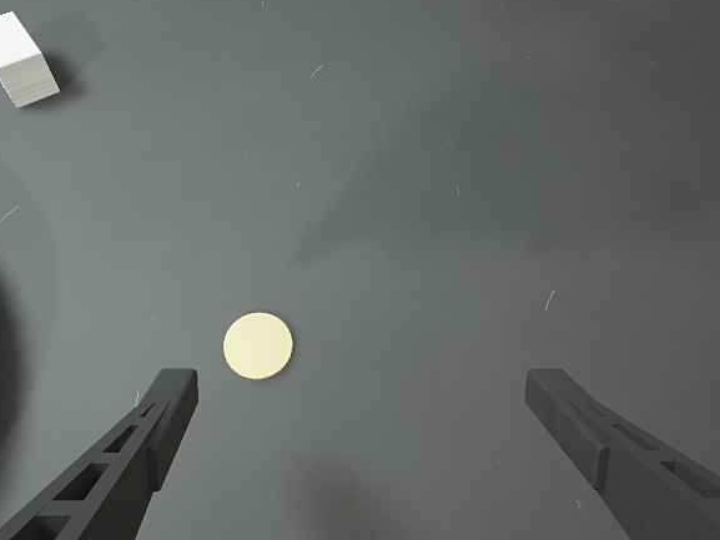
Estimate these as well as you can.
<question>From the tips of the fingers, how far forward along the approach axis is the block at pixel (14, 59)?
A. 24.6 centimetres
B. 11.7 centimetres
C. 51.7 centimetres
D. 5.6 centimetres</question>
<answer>B</answer>
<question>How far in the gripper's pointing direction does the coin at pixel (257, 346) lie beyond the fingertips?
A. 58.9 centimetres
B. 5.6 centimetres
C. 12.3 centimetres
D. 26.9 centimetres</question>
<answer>B</answer>
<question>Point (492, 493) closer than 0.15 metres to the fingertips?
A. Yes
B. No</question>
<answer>A</answer>
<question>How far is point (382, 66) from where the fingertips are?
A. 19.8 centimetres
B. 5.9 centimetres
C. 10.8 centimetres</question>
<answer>A</answer>
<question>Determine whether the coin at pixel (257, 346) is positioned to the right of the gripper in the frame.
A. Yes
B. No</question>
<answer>B</answer>
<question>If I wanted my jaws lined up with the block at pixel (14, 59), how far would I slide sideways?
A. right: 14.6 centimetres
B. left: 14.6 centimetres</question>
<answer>B</answer>
